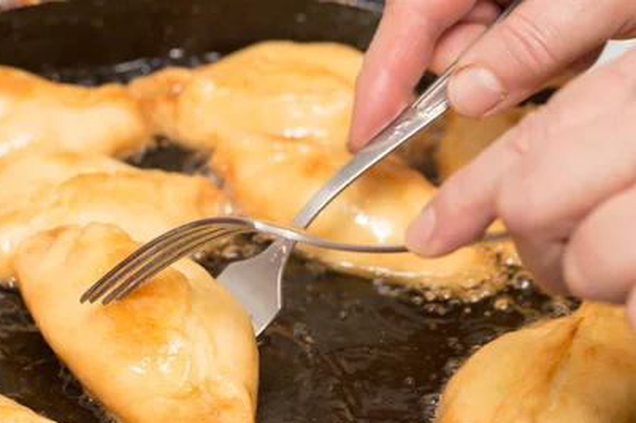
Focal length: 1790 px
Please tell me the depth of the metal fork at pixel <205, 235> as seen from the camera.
Around 546 millimeters.

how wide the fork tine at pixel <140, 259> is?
It's about 4 millimeters across.

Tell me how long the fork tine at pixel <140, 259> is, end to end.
Roughly 46 millimeters at its longest.

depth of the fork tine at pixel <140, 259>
Depth: 538 millimeters.

